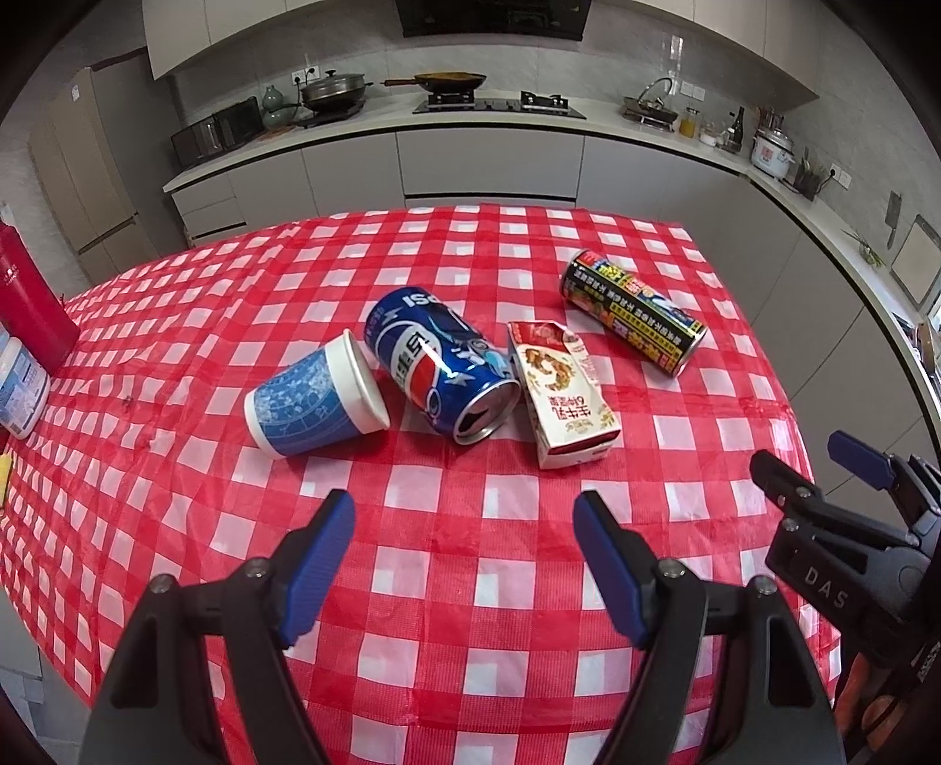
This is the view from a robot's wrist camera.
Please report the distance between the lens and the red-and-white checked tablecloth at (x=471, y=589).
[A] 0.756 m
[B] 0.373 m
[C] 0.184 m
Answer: C
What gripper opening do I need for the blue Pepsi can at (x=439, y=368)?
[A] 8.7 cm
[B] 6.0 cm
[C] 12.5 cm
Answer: B
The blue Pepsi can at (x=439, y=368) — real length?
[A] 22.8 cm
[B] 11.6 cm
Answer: B
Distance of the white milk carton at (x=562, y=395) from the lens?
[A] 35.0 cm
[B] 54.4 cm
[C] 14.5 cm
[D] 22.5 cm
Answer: D
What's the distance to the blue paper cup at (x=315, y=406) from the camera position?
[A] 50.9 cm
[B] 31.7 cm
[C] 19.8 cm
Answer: C
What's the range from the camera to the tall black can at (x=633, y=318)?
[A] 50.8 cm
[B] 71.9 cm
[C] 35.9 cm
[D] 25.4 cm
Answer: D
